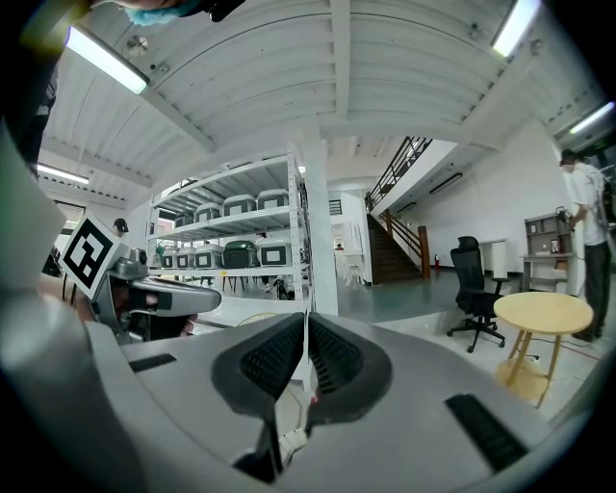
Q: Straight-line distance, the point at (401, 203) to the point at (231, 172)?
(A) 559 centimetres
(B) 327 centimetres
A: (A)
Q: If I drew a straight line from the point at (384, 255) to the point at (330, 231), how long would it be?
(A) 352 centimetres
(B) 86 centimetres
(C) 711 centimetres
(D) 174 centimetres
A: (A)
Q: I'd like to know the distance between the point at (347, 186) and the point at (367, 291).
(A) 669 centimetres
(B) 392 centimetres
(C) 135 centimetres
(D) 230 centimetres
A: (A)
